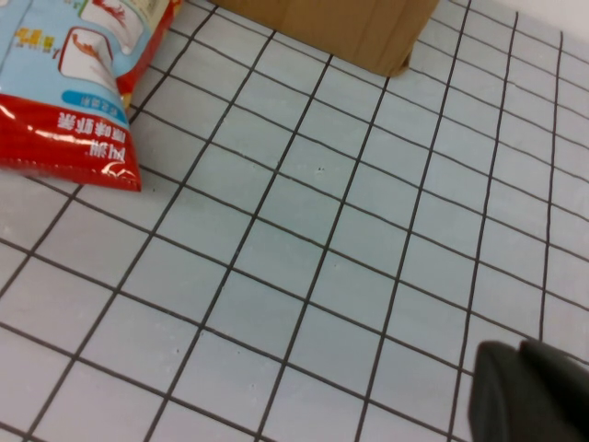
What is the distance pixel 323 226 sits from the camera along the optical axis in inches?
13.72

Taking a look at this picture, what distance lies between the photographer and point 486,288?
1.167 ft

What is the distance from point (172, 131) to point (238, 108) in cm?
5.1

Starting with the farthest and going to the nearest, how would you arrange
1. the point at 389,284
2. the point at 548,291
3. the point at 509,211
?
the point at 509,211 > the point at 548,291 > the point at 389,284

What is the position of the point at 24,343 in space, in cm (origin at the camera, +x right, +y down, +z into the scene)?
(-12.7, 5.2, 26.7)

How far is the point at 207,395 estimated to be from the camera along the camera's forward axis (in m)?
0.276

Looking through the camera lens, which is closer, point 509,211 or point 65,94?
point 65,94

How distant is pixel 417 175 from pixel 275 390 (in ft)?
0.615

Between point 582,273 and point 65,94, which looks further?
point 582,273

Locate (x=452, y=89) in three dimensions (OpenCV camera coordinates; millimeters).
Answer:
(129, -116, 453)

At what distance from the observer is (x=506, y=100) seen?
464mm

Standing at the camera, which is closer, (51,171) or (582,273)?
(51,171)

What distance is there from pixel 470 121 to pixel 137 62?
0.257 meters

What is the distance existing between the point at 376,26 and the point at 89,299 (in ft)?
0.884

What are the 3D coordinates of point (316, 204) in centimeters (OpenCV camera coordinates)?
(1.5, -1.8, 35.6)

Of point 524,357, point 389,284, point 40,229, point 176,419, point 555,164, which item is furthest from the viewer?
point 555,164

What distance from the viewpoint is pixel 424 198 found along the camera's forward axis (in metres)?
0.382

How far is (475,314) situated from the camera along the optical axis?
1.126 feet

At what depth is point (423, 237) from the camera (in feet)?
1.196

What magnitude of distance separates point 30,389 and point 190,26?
0.275 m

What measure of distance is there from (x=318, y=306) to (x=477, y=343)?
0.098 m

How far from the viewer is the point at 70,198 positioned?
31.3 cm

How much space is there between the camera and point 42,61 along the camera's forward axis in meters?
0.279
